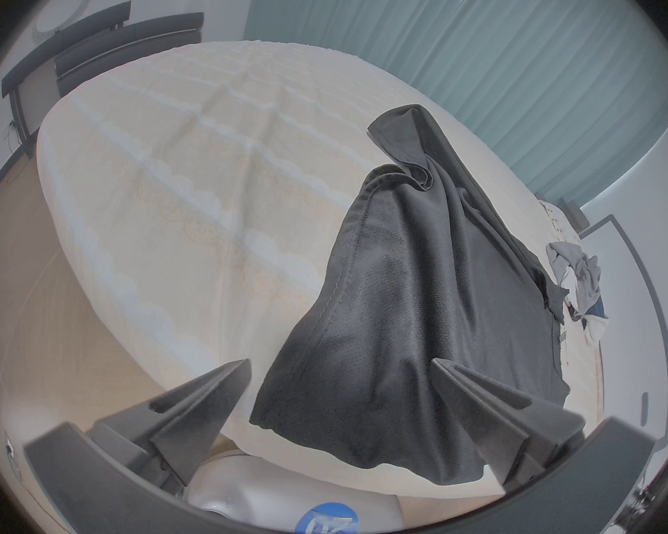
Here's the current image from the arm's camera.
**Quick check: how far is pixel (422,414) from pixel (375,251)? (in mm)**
112 mm

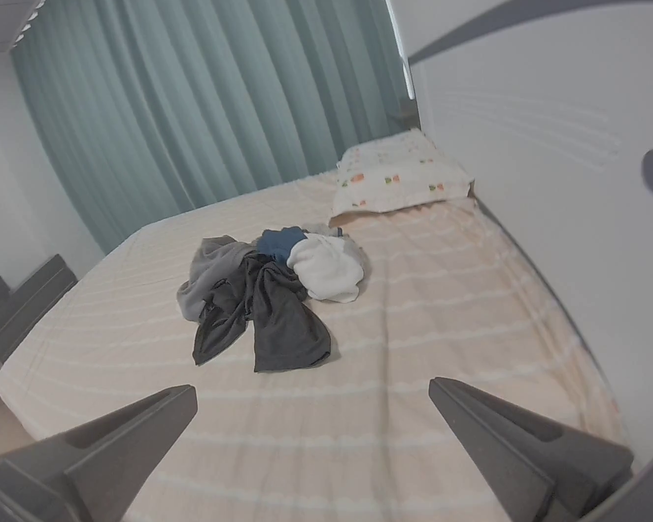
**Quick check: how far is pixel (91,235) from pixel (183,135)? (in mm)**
1870 mm

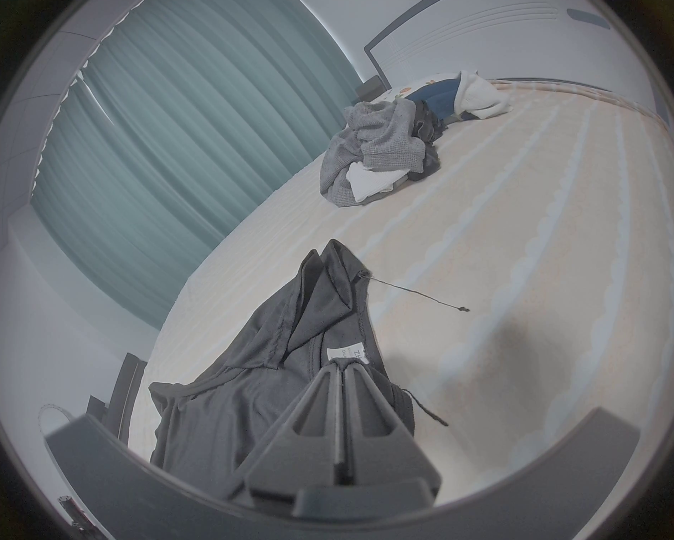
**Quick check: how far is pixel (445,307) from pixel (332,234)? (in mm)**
204 mm

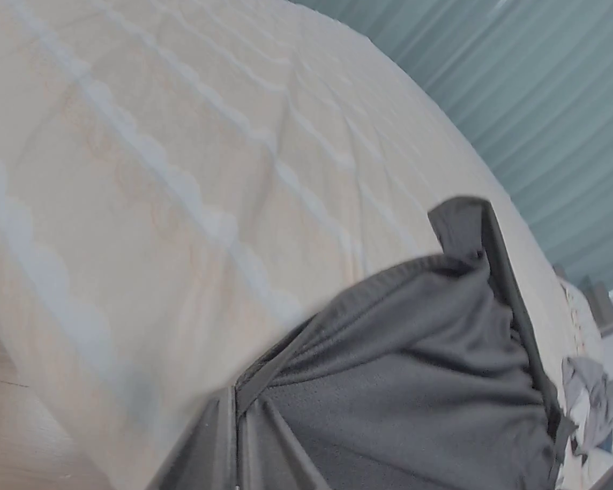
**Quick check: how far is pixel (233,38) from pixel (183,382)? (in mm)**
330 mm

